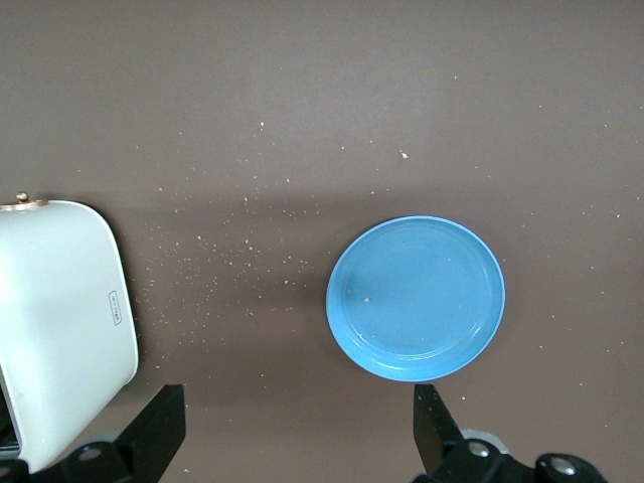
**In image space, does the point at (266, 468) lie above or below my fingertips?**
In the image, the point at (266, 468) is below the fingertips.

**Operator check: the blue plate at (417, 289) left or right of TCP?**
Going by the photo, right.

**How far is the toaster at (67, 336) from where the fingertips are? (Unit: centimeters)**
approx 28 cm

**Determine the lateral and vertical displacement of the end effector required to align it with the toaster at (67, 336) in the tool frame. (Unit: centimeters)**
Move 22 cm left and 3 cm down.

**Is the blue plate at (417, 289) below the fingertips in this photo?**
No.

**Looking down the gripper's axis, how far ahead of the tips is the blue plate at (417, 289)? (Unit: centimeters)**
Approximately 29 cm.

